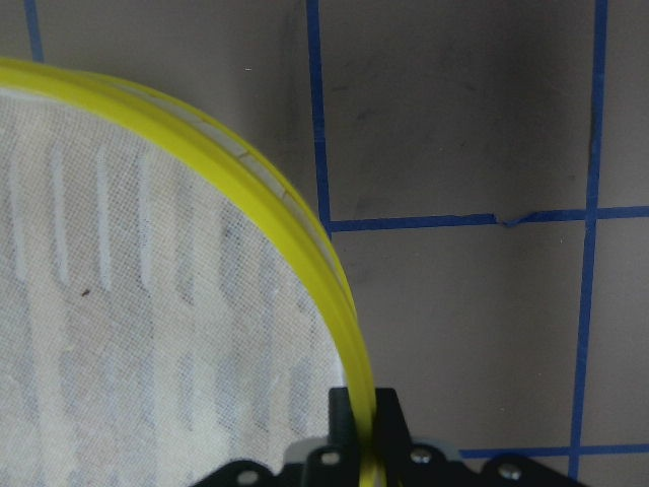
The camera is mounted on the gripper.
The difference in camera distance, the spot at [497, 86] minus the spot at [40, 298], is 6.9 inches.
The difference in camera distance, the spot at [287, 35] minus the spot at [233, 351], is 8.7 inches.
The difference in camera distance, the spot at [465, 161] minus the spot at [5, 256], is 7.8 inches.
Going straight from the spot at [287, 35] to the spot at [233, 351] covers 12.1 inches.
The distance from the camera to the spot at [570, 462] is 18.5 inches.
